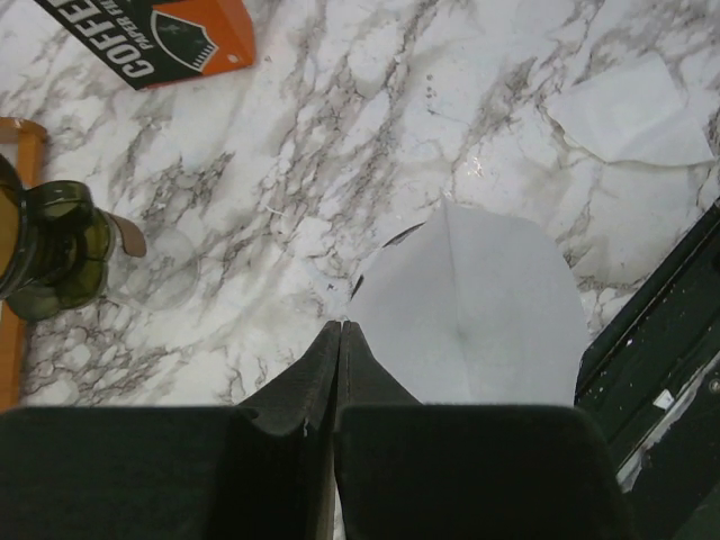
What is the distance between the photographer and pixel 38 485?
3.0 centimetres

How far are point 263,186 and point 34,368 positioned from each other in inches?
11.88

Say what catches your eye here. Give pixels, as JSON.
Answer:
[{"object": "white filter", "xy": [478, 309]}]

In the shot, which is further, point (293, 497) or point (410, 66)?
point (410, 66)

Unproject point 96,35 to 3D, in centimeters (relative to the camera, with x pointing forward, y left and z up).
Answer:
(38.4, 23.6, 21.1)

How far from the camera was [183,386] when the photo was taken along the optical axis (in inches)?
16.80

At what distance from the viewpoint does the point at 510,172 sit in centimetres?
41.0

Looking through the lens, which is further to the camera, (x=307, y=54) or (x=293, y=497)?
(x=307, y=54)

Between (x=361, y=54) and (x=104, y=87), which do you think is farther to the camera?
(x=104, y=87)

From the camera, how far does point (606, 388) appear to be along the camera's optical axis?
38.4 centimetres

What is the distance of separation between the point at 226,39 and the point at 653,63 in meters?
0.397

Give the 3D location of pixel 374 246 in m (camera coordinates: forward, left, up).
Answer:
(0.418, -0.010, 0.027)

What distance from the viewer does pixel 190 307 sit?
43.4cm

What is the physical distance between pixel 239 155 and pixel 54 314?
0.223 meters

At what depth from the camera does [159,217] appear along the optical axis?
447mm

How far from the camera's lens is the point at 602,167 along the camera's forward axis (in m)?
0.401

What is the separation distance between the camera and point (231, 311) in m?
0.429

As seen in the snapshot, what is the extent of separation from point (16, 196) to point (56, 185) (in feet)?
0.065
